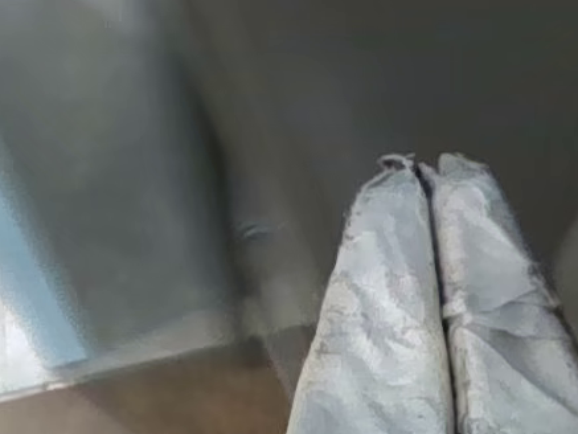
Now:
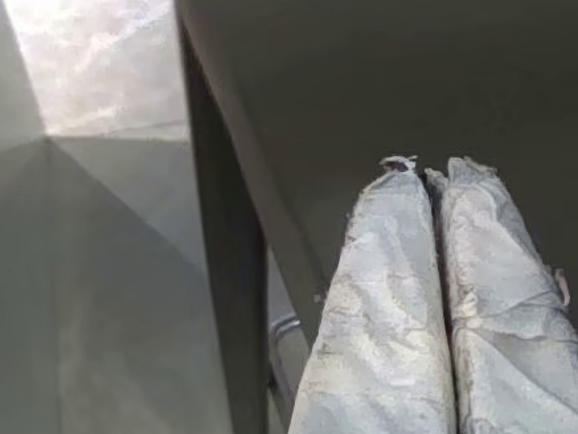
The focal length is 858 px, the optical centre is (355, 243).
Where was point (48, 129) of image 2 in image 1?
out of view
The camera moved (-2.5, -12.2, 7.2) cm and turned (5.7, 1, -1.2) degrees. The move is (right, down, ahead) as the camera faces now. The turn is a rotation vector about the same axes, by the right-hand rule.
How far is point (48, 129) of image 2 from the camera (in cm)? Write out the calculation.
Match in image 1: out of view, so can't triangulate
Estimated depth ≈ 112.0 cm
